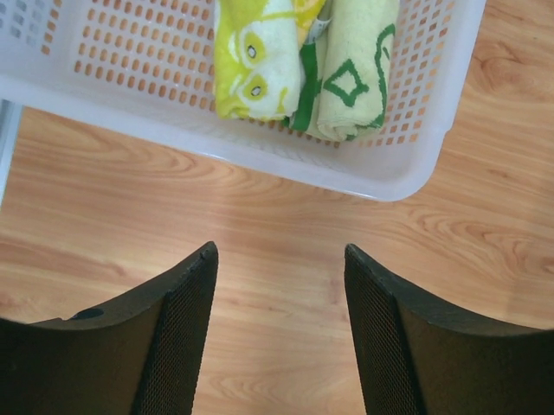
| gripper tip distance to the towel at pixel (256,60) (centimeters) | 18 |
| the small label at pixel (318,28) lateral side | right |
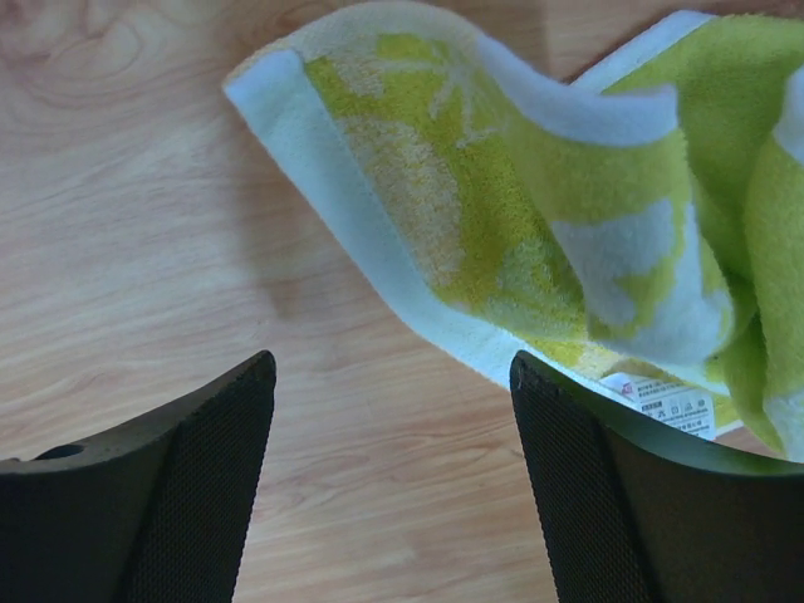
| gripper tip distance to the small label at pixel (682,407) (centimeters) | 12 |
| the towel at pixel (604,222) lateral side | right |
